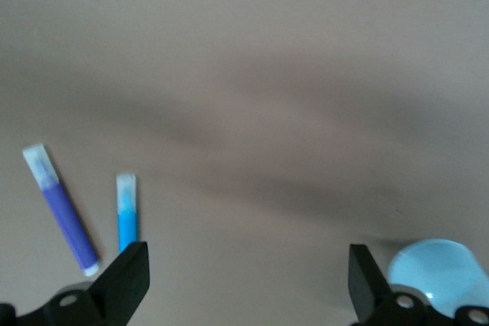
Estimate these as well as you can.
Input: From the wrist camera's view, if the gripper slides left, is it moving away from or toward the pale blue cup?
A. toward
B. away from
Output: B.
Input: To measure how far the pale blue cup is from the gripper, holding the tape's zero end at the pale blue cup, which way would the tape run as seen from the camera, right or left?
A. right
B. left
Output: B.
